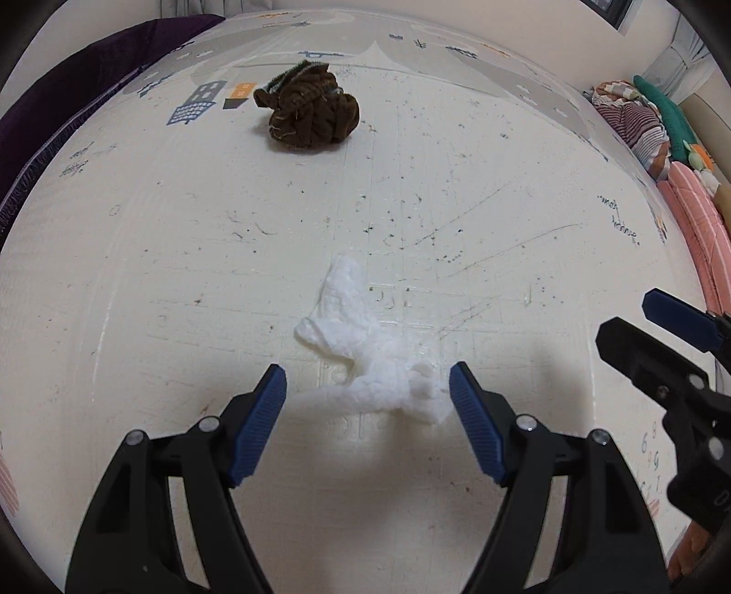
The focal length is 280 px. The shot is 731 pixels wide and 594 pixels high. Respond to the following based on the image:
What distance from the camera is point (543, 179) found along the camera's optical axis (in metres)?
0.26

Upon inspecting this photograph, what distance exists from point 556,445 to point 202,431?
0.11 m

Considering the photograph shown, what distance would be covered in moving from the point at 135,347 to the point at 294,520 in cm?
14.5

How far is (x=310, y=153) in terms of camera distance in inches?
8.65

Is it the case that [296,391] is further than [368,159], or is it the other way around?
[368,159]

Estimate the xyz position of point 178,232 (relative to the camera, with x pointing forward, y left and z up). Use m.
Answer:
(0.172, 0.142, 0.048)

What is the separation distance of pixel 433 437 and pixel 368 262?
0.388ft

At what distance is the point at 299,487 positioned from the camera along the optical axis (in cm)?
12.5

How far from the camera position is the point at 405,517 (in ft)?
0.41

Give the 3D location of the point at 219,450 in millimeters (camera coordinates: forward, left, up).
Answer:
(64, 43, -45)

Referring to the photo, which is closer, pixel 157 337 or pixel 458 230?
pixel 157 337

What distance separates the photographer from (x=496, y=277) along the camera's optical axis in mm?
196

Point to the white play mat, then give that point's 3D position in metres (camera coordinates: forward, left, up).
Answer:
(183, 274), at (0.162, 0.125, 0.015)

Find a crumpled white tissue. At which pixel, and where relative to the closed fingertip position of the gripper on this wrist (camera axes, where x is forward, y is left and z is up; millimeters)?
[361,352], offset (9, 3, 6)

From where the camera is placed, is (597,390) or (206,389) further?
(597,390)

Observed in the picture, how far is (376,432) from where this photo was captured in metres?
0.14

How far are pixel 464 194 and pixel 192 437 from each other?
9.84 inches

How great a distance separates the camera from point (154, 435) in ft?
0.39

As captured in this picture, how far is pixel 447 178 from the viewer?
230mm
